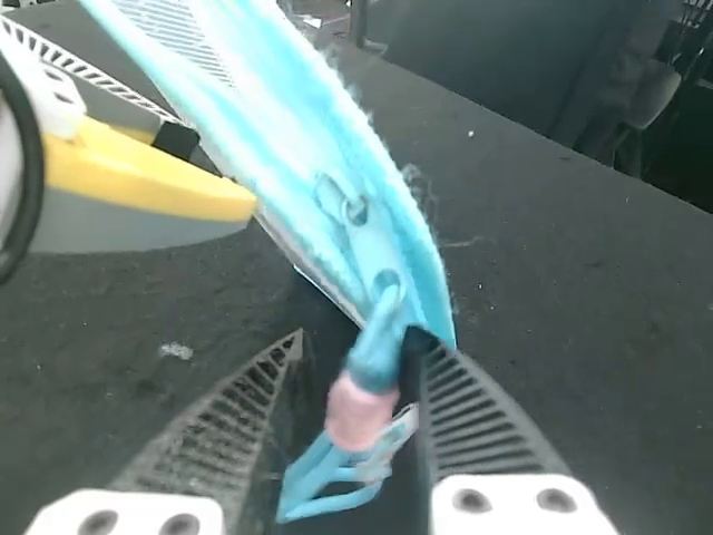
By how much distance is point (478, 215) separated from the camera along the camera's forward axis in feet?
1.12

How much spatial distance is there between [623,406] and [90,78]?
0.27 metres

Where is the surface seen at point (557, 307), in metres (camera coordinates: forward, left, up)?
(0.297, -0.113, -0.023)

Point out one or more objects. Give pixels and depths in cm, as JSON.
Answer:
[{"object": "pink bead", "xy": [358, 407], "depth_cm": 12.2}]

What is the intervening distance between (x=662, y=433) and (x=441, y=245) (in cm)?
15.4

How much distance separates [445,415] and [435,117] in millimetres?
356

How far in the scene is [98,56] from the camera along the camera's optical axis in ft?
1.47

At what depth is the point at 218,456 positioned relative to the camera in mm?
87

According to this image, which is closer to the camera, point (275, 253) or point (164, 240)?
point (164, 240)

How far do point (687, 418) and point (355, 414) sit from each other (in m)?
0.22

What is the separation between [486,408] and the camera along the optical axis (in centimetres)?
9.9

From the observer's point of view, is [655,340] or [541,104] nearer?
[655,340]

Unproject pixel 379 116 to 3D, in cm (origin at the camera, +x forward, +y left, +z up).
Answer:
(41.0, -1.1, 12.4)

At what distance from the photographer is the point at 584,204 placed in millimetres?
363

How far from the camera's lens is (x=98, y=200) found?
10.8 cm

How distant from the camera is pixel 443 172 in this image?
14.57 inches

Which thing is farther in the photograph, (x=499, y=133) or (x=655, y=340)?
(x=499, y=133)

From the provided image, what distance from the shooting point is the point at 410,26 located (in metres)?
0.67
